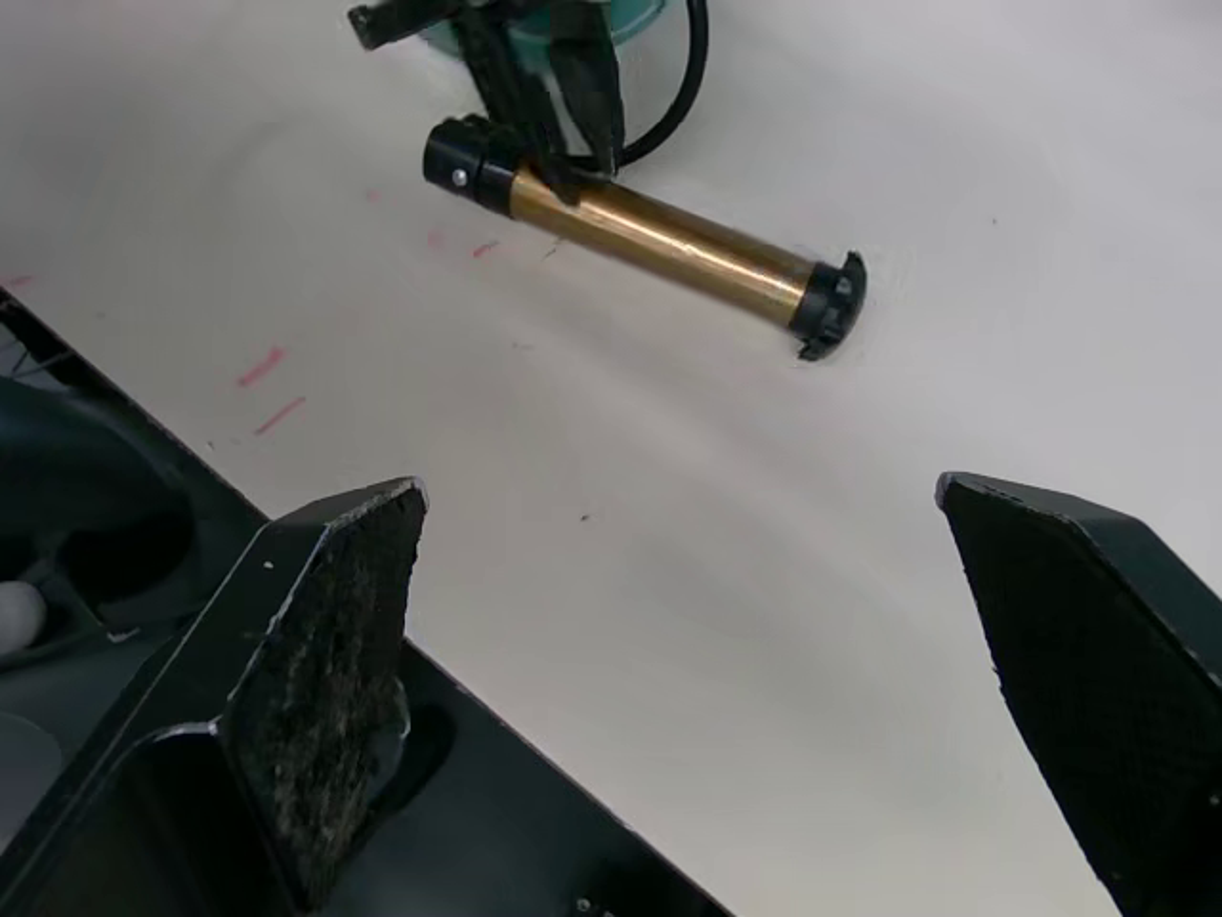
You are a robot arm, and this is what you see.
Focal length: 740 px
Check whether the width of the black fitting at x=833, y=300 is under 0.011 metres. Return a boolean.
False
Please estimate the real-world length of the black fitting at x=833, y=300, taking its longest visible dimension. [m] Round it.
0.05 metres
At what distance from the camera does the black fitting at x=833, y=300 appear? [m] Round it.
0.29 metres
